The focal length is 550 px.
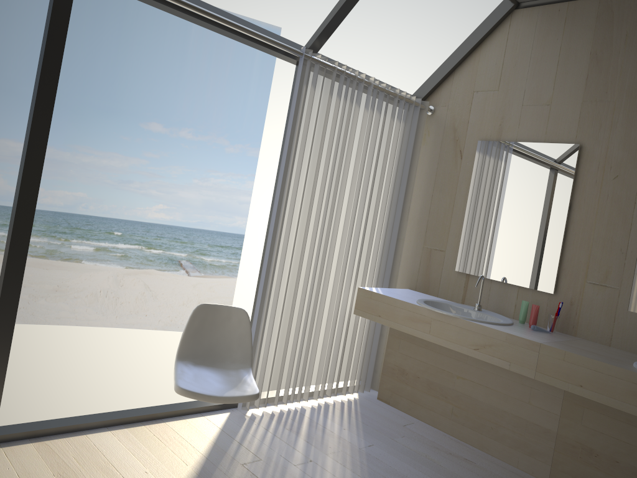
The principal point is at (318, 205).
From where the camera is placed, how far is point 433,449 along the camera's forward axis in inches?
123

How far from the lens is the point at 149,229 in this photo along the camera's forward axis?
508 inches

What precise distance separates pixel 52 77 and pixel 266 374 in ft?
6.38

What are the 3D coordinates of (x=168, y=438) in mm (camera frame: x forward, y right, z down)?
(2672, -726, 1128)

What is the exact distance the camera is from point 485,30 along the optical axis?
3.66 meters

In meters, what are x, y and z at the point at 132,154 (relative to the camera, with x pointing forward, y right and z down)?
(12.59, -4.26, -1.19)

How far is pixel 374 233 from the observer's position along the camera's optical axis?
365 centimetres

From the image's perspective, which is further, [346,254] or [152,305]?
[152,305]

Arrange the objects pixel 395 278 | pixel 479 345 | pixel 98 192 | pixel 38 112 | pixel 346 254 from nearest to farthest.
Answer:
pixel 38 112 < pixel 479 345 < pixel 346 254 < pixel 395 278 < pixel 98 192

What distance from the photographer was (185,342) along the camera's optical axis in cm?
262

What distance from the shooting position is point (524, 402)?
10.1 ft

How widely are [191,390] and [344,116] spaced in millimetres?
1854

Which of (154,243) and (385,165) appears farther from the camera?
(154,243)

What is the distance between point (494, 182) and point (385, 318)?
1.10m

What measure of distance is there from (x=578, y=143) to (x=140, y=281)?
37.6 feet

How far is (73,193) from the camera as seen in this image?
1205 centimetres

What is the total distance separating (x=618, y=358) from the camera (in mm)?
2601

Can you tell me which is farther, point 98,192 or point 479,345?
point 98,192

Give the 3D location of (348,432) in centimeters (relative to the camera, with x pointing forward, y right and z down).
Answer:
(313, 17, 129)

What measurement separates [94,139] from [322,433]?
423 inches

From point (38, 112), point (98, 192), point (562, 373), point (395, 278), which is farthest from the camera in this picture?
point (98, 192)

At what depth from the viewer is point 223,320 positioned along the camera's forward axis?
271 cm

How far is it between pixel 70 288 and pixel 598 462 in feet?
38.4
